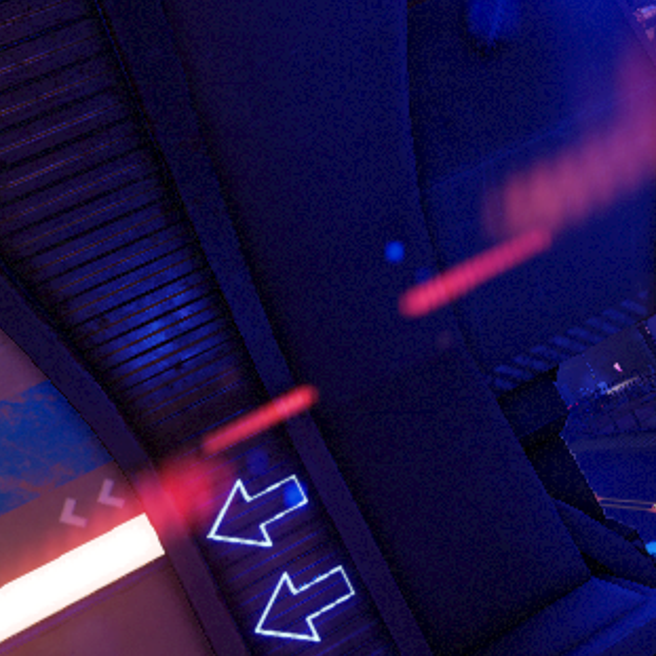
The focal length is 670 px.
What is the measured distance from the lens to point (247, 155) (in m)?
7.53

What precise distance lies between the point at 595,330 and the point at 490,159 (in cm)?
481

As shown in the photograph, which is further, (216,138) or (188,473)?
(188,473)

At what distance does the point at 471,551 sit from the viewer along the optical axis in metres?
9.38

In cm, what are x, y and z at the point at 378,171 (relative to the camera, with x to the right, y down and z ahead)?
(65, -194, 852)

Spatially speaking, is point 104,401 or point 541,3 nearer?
point 104,401

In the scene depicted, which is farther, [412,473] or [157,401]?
[412,473]

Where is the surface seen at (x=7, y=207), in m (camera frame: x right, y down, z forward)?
(-2.79, -1.04, 6.06)

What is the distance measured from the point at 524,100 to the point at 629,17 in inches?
92.8

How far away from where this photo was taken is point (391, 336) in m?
9.67

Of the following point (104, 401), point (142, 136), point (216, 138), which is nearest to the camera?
point (142, 136)

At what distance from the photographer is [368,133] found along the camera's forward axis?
809 centimetres

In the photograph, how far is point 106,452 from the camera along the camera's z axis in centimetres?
910

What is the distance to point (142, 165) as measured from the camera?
641cm

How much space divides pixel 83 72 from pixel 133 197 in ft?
5.09

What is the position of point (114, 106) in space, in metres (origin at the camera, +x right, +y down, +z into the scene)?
(-1.74, -1.82, 5.72)

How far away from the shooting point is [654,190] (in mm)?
12012

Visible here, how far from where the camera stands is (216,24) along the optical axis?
6188mm

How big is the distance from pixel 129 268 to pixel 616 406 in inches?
2106

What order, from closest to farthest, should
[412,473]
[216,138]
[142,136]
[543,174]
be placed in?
1. [142,136]
2. [216,138]
3. [412,473]
4. [543,174]

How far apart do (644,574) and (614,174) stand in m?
6.76

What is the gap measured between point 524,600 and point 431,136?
22.8 ft

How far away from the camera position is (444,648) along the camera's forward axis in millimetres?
9081
